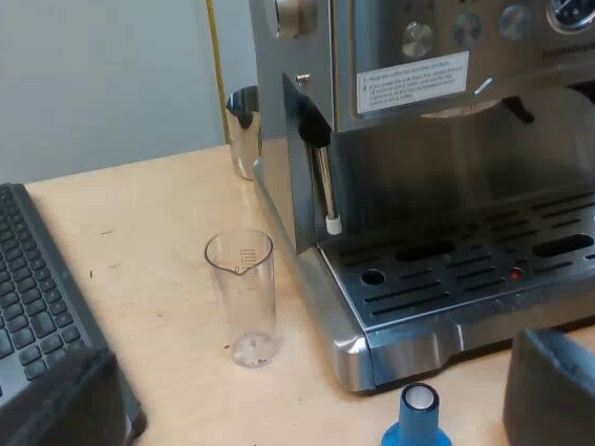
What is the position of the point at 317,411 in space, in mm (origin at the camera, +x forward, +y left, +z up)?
(492, -16, -147)

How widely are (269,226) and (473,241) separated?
0.746 feet

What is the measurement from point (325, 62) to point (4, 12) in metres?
1.091

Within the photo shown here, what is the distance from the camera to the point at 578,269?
1.707 ft

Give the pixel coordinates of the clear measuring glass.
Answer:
[240, 300]

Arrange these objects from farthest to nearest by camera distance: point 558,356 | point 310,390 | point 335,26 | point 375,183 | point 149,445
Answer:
point 375,183 > point 310,390 > point 149,445 > point 335,26 > point 558,356

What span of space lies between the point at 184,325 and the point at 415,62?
1.076ft

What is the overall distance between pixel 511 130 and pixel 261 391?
1.017 feet

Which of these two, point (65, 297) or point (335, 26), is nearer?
point (335, 26)

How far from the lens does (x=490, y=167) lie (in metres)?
0.576

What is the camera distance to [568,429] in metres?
0.096

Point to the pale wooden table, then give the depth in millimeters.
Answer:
(164, 214), 723 millimeters

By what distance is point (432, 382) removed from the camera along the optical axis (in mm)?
508

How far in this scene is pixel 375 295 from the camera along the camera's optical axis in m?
0.511

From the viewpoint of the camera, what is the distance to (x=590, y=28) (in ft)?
1.279

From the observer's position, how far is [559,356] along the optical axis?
10.1 cm

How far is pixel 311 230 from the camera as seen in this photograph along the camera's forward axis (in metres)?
0.557

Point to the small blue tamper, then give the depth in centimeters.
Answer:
(417, 441), 41.3 centimeters

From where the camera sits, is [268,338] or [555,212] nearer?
[268,338]

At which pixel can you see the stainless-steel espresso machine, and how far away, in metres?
(448, 172), 0.566 metres

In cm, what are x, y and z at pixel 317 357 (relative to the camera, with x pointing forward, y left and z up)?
(53.7, -1.7, -11.4)

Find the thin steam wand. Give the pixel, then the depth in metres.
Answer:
(326, 184), 0.517 metres

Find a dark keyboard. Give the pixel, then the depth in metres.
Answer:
(7, 289), 0.609 metres
